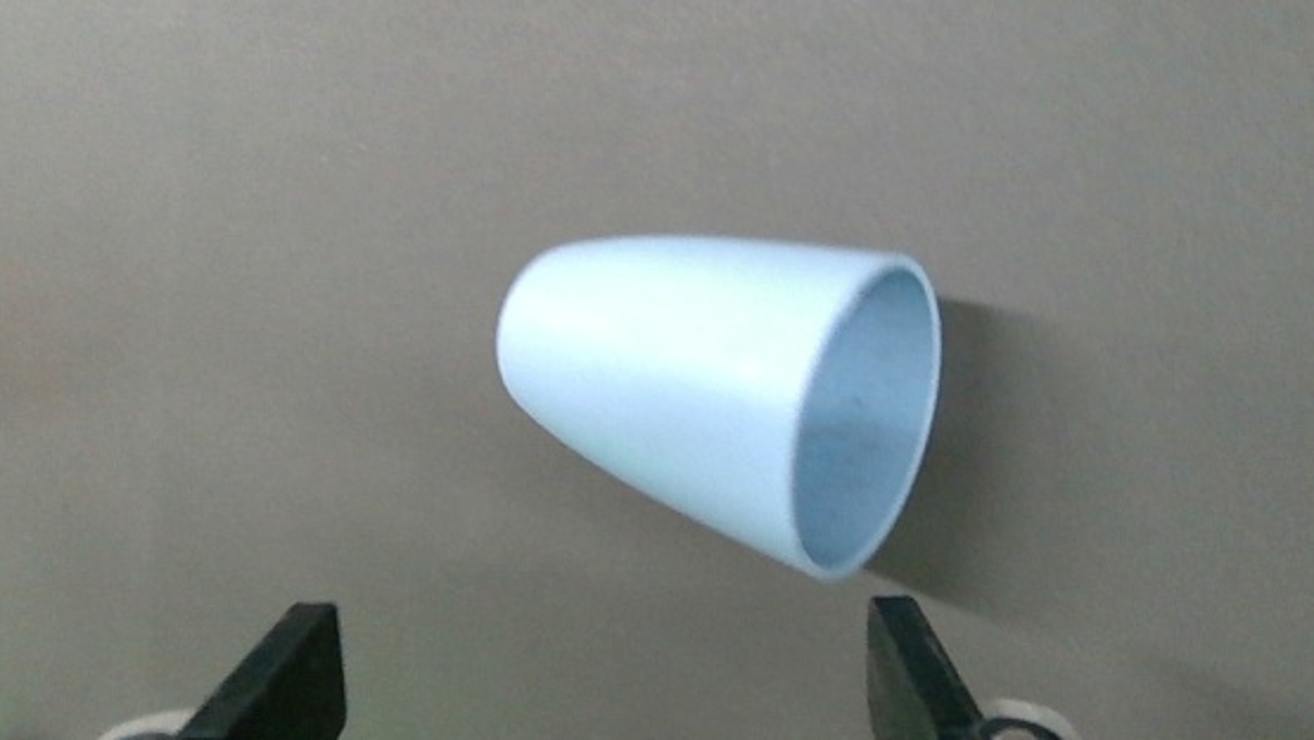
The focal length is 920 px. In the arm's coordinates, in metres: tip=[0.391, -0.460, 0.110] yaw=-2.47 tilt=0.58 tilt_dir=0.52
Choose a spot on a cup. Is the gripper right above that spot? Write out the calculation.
Cup: at (750, 380)
Where the gripper would land: (855, 523)
Gap right in the image: about 0.006 m (as if seen from straight overhead; perspective puts the point's pixel left of the landing spot)
Gap up in the image: about 0.048 m
Image right, in the arm's axes = (cos(yaw), sin(yaw)) = (cos(-2.47), sin(-2.47)) = (-0.783, -0.622)
Image up, in the arm's axes = (-sin(yaw), cos(yaw)) = (0.622, -0.783)
Move = gap right * image right + gap up * image up = 0.006 * (-0.783, -0.622) + 0.048 * (0.622, -0.783) = (0.025, -0.041) m
Goal = tip + move = (0.391, -0.460) + (0.025, -0.041) = (0.416, -0.501) m
Distance to move = sqrt(0.025^2 + (-0.041)^2) = 0.048 m
Lined up (within 0.02 m)? 0.048 >= 0.02, so no
